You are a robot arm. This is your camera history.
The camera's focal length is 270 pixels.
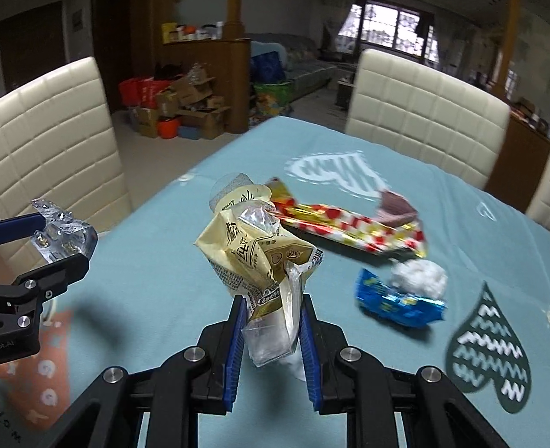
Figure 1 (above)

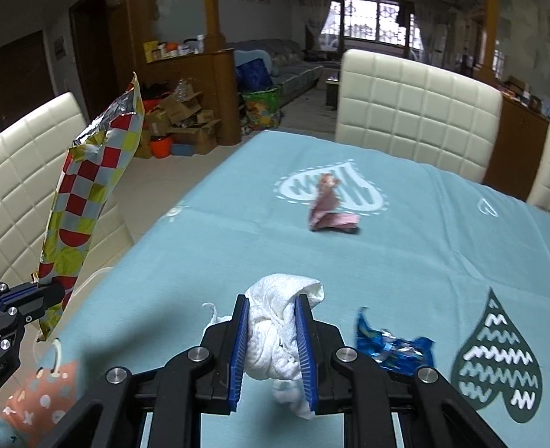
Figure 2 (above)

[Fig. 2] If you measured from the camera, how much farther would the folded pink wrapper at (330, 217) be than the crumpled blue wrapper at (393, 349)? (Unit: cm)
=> around 13.8cm
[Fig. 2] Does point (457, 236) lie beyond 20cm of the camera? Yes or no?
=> yes
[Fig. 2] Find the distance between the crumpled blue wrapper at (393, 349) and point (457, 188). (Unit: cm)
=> around 36.4cm
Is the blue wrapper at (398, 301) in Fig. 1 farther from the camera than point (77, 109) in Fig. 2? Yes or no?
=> no
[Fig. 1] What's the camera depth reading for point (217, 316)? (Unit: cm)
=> around 21.8cm
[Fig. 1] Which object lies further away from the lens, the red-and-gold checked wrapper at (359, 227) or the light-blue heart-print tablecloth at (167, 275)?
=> the red-and-gold checked wrapper
